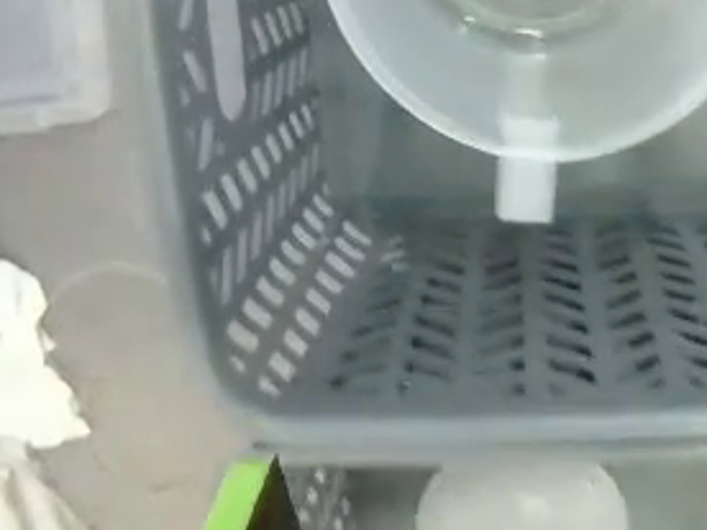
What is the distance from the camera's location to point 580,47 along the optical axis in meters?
0.275

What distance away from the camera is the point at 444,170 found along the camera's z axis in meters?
0.316

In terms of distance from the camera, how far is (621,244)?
293 millimetres

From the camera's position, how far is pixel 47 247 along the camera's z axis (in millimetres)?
1399

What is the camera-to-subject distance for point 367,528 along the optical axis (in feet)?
1.262

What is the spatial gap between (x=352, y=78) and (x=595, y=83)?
101 mm

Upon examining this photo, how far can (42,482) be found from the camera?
1578 millimetres

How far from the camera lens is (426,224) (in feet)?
1.055

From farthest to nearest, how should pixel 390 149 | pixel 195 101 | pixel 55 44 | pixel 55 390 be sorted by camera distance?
pixel 55 390 → pixel 55 44 → pixel 390 149 → pixel 195 101

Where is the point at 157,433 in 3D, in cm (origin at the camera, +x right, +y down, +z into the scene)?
(-32.6, 28.0, 150.4)

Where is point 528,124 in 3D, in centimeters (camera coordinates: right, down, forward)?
(4.0, -3.2, 20.7)

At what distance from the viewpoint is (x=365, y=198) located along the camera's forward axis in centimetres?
32.6

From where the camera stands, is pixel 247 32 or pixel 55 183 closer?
pixel 247 32

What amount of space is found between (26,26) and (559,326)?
117.3 cm

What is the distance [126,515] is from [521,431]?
149.2 cm

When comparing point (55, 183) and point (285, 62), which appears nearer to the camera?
point (285, 62)

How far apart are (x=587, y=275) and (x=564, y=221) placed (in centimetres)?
4.3

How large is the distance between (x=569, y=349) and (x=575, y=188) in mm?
89

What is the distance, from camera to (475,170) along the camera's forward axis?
0.315 metres

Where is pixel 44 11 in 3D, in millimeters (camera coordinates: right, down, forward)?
(-439, -346, 1225)

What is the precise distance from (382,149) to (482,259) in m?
0.055

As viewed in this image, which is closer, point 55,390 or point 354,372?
point 354,372

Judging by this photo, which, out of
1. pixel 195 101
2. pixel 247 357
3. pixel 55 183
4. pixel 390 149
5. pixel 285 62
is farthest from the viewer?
pixel 55 183
